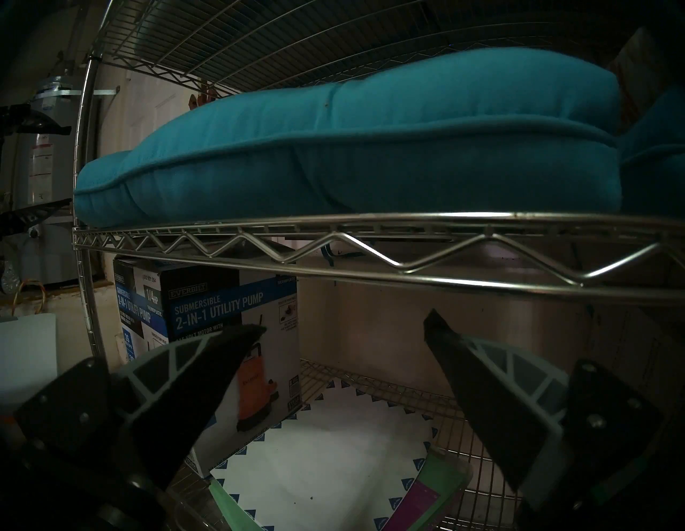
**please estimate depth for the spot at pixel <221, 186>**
About 0.14 m.

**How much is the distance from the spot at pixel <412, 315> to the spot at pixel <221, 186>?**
About 0.55 m.

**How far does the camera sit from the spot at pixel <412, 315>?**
About 0.61 m.

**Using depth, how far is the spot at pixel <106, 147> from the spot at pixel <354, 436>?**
About 2.22 m.

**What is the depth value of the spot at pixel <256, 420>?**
About 0.42 m.

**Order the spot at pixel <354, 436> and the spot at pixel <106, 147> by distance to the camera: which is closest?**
The spot at pixel <354, 436>.

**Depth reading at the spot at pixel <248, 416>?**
About 0.40 m.

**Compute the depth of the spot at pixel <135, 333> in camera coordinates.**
About 0.36 m.

